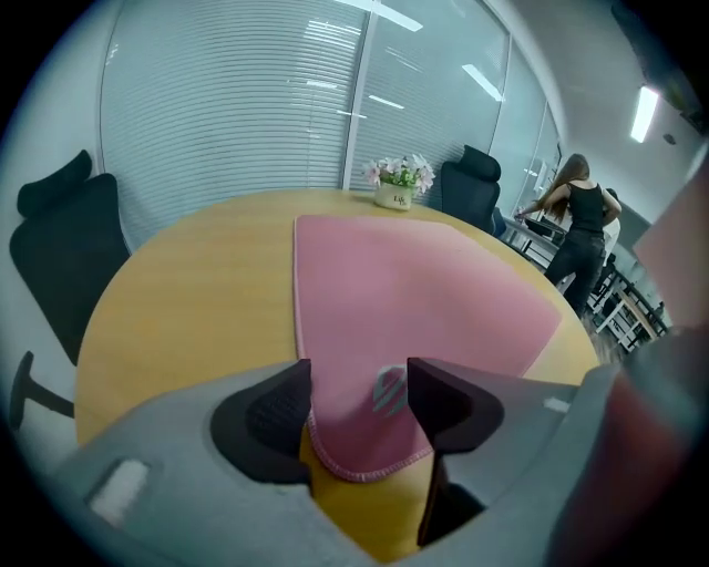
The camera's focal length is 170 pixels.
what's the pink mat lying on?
the wooden table
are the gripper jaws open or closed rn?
The gripper jaws are open.
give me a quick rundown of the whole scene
A gripper is over a round-edged wooden table in an office, with a pink mat and a pot of flowers on it. Black chairs stand around the table, and behind it is a glass partition with blinds. A person with long hair in a dark sleeveless top is standing in the background on the right.
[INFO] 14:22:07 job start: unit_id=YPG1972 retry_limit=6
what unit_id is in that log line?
YPG1972
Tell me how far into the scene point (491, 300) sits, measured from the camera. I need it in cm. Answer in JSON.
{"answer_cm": 20.5}
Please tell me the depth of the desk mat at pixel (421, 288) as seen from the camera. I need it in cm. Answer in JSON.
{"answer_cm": 20.6}
